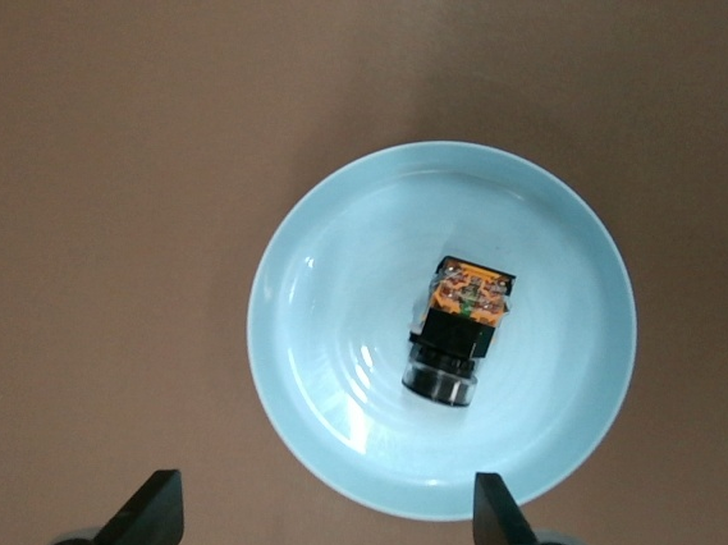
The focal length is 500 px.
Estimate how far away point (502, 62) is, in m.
0.237
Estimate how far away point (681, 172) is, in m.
0.233
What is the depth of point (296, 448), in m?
0.253
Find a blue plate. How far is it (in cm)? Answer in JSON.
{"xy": [348, 262], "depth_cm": 25.1}
